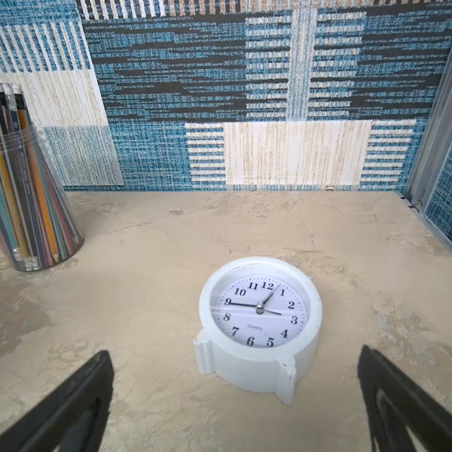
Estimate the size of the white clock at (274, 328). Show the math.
Actual size: about 9.9 cm
Opposite edges: (199, 303), (316, 343)
Apparent size = sqrt((316 - 199)^2 + (343 - 303)^2) = 124 px
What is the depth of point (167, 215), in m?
0.410
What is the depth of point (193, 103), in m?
0.440
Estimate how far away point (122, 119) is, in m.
0.458
